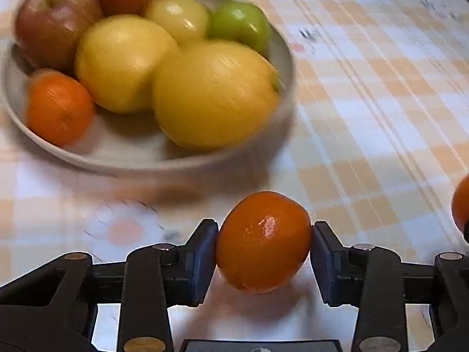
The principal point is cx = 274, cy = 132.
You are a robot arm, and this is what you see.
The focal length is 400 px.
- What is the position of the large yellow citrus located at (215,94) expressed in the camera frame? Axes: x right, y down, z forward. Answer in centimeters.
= (-2.1, -1.8, 18.2)
